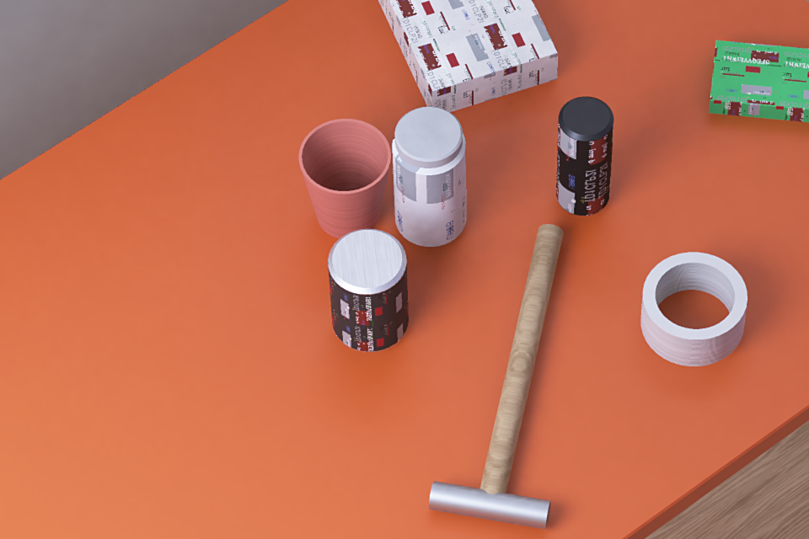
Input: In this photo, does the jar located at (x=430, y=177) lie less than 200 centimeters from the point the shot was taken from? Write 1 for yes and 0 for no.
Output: 0
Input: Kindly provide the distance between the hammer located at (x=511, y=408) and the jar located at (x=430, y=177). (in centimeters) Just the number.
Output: 23
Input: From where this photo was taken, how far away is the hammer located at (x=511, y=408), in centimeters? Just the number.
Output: 318
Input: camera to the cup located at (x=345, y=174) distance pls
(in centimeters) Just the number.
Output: 333
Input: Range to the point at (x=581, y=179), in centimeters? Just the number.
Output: 327
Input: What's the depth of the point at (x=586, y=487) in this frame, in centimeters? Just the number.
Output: 316
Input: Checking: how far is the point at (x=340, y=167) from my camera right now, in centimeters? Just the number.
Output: 332
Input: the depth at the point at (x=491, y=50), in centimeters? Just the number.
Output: 339
